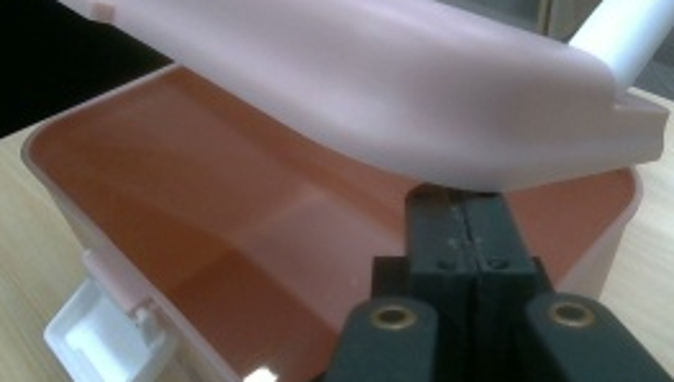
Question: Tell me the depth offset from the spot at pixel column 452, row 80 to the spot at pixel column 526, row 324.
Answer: roughly -2.1 cm

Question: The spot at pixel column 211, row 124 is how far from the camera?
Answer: roughly 31.6 cm

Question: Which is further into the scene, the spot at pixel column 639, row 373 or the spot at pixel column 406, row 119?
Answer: the spot at pixel column 406, row 119

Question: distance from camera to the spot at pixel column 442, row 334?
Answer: roughly 7.7 cm

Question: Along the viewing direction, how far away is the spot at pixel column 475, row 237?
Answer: roughly 8.4 cm

